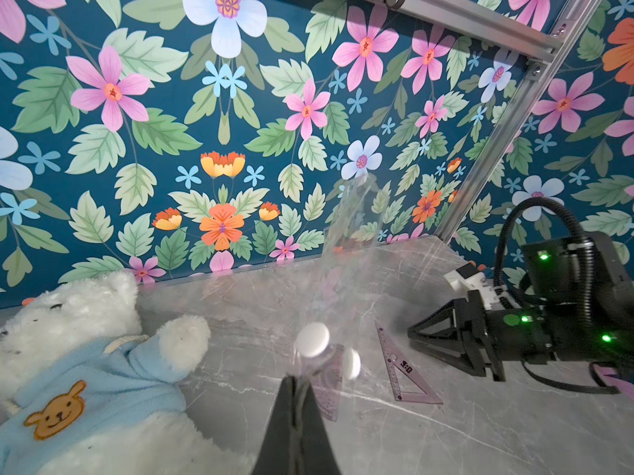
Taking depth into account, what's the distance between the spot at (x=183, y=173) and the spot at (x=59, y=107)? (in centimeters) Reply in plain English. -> About 13.3 centimeters, straight-line.
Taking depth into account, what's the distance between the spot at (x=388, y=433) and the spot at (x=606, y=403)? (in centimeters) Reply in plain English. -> About 39.0 centimeters, straight-line.
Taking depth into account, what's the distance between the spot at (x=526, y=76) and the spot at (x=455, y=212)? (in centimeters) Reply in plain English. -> About 29.8 centimeters, straight-line.
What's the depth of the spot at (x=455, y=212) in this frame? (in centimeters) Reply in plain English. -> 72.9 centimeters or so.
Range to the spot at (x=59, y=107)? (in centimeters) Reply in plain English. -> The depth is 25.5 centimeters.
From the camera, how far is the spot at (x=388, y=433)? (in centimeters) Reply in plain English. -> Its depth is about 32.4 centimeters.
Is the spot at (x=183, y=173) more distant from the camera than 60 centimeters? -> nope
